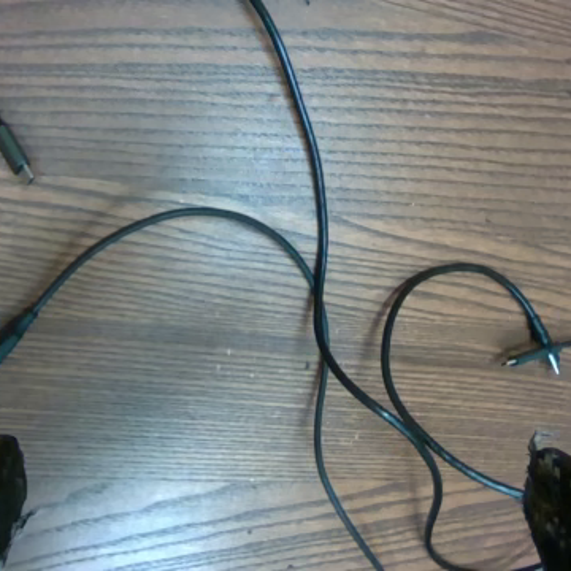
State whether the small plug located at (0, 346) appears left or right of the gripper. left
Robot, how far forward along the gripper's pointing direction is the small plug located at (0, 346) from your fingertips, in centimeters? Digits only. 14.7
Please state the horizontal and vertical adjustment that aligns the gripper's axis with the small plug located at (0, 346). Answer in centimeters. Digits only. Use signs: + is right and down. [-14.1, 6.8]
